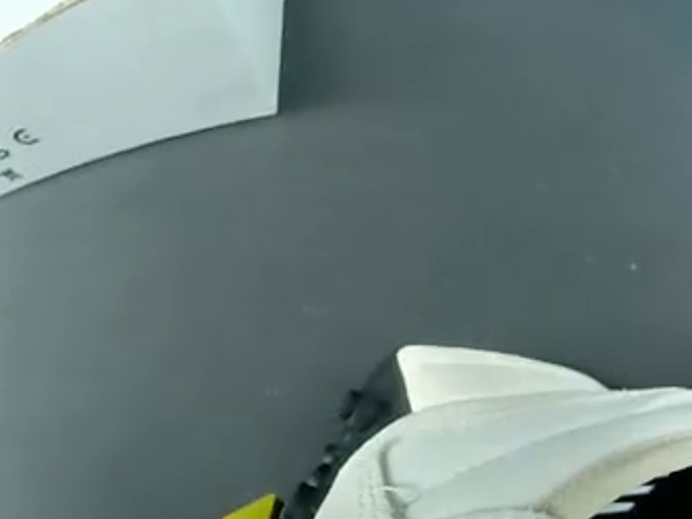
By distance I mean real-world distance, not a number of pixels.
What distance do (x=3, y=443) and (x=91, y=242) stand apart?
13.1 centimetres

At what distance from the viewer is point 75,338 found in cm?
18.8

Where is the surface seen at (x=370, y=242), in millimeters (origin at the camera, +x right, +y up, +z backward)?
(10, 7, -178)

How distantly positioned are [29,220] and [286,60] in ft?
0.588

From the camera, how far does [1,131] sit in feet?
0.595

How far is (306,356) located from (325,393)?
0.016 metres

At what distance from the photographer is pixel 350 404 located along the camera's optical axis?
0.517 ft

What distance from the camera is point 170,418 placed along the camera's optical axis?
168 millimetres

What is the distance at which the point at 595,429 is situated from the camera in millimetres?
72

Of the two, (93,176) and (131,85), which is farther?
(93,176)

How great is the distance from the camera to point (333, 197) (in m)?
0.187

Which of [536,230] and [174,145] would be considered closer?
[536,230]

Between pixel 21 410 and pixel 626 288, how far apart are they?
30.7 cm

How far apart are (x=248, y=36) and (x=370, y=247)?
0.110 metres

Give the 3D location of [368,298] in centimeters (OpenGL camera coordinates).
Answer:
(0.9, -1.5, -17.1)

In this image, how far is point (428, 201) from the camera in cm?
18.0

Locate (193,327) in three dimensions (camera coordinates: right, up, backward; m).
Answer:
(-0.066, -0.028, -0.179)

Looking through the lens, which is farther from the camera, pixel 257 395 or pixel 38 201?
pixel 38 201

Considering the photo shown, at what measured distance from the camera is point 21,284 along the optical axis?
0.205m

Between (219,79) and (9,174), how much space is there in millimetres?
161

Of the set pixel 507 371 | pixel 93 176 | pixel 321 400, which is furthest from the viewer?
pixel 93 176

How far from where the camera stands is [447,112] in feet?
0.631

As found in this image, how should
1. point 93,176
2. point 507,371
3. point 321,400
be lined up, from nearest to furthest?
point 507,371
point 321,400
point 93,176
